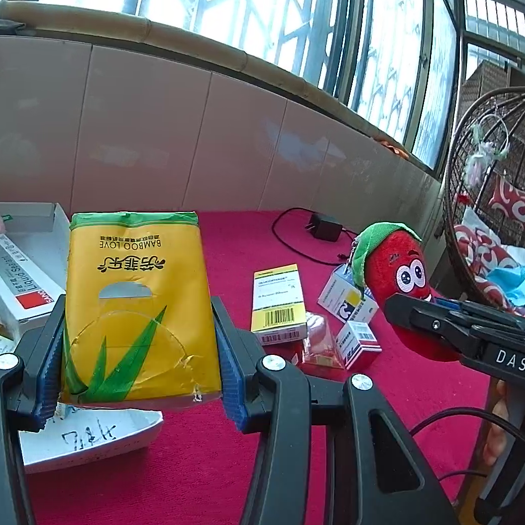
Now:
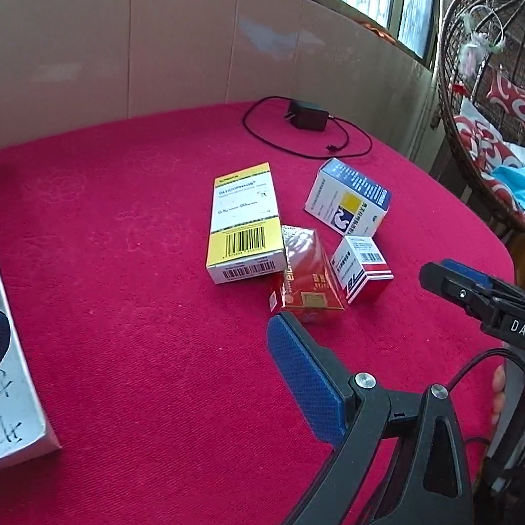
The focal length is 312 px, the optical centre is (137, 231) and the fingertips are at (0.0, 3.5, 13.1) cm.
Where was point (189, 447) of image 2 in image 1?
[237, 451]
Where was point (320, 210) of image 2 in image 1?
[329, 303]
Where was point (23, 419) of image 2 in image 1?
[118, 422]
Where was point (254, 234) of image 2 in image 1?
[286, 312]
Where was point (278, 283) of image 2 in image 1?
[300, 348]
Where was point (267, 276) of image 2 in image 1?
[292, 343]
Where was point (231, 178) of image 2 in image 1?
[268, 273]
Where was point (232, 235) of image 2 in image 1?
[270, 313]
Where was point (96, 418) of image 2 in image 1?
[173, 426]
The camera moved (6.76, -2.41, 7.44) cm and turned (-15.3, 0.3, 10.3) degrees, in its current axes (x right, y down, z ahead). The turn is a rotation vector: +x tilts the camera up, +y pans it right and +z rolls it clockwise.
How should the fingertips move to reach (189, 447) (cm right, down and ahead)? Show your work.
Match in image 1: (237, 451)
Lens distortion: too large to triangulate
Depth ≈ 13.8 cm
Right of the camera ≈ 2.8 cm
Down from the camera ≈ 11.7 cm
Offset = (right, down, depth) − fingertips = (2.8, 11.7, 13.8) − (0.0, 3.5, 13.1) = (2.8, 8.2, 0.7) cm
Between the fingers? no
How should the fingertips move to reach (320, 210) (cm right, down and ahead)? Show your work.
Match in image 1: (329, 303)
Lens distortion: too large to triangulate
Depth ≈ 27.7 cm
Right of the camera ≈ 18.5 cm
Down from the camera ≈ -2.1 cm
Offset = (right, down, depth) − fingertips = (18.5, -2.1, 27.7) − (0.0, 3.5, 13.1) = (18.5, -5.6, 14.6) cm
Between the fingers? no
